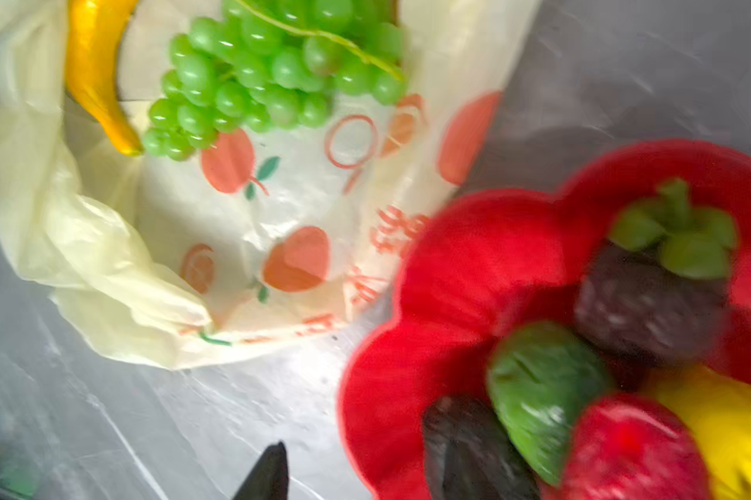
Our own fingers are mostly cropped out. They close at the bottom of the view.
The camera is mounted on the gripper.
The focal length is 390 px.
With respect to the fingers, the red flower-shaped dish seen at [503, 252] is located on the right.
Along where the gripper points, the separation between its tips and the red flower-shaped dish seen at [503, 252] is 4.5 inches.
